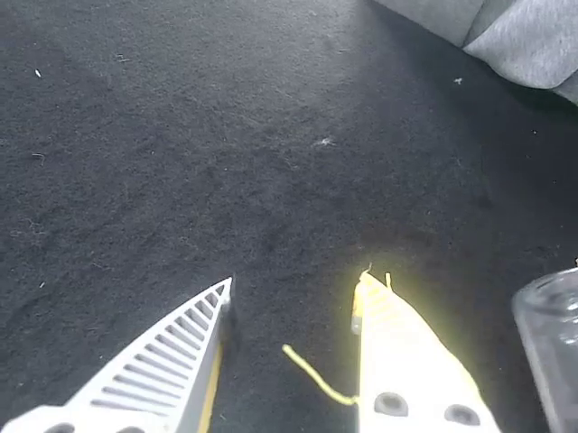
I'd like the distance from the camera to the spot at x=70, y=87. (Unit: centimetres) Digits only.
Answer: 27.2
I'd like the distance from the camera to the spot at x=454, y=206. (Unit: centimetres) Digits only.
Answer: 27.2
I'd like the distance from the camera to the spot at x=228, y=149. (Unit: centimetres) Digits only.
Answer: 26.4
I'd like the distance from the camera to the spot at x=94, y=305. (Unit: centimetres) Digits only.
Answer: 19.2
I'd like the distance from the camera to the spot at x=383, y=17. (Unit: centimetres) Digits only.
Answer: 40.8
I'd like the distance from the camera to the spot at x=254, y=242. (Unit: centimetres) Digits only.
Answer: 22.7
